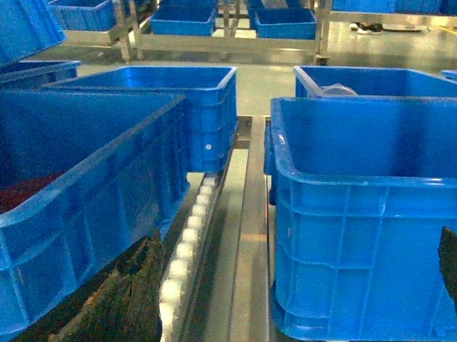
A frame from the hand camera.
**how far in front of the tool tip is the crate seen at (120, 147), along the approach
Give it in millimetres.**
223 millimetres

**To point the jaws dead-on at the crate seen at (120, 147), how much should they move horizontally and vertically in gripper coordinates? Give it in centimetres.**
left 15.4 centimetres, down 7.7 centimetres

